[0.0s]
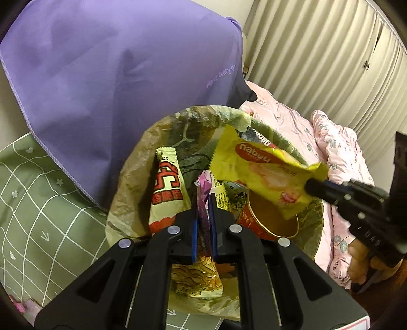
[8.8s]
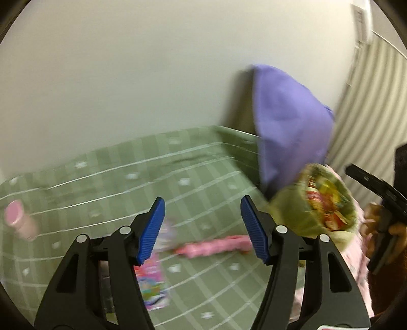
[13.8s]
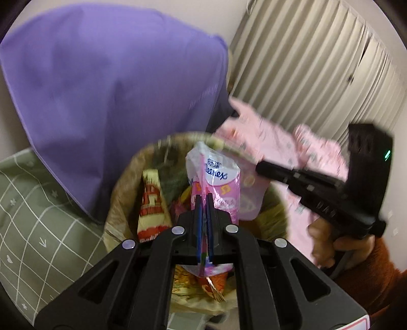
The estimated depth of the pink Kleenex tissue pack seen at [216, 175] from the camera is 13.8cm.
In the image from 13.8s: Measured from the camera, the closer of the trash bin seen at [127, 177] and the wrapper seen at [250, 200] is the trash bin.
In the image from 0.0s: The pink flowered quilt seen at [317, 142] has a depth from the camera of 103.6cm.
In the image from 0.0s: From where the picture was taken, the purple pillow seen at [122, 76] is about 15.1cm away.
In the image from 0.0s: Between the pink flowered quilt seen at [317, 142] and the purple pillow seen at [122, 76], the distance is 139.8cm.
